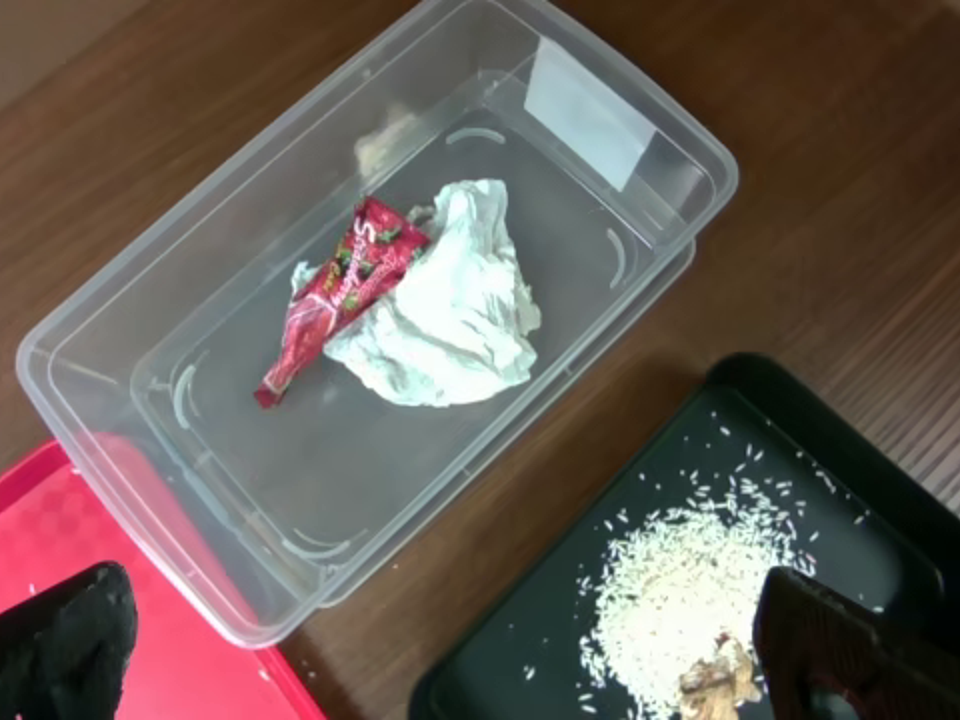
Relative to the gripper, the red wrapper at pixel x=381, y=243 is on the left.
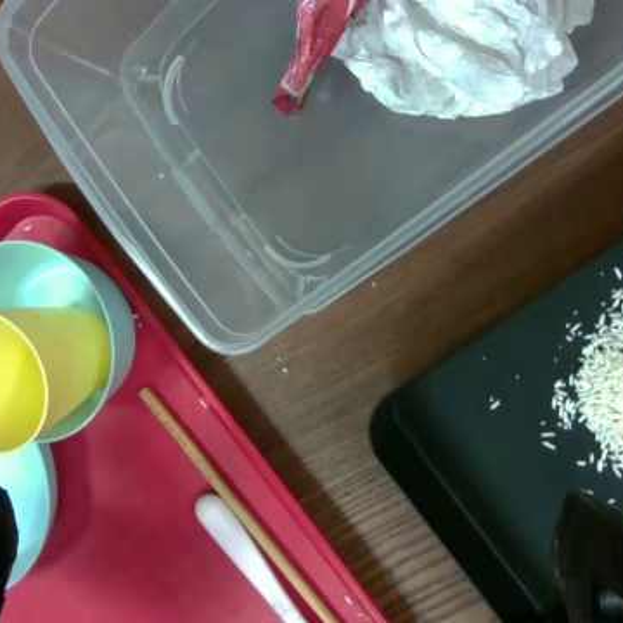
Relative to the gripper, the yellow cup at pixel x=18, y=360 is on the left.
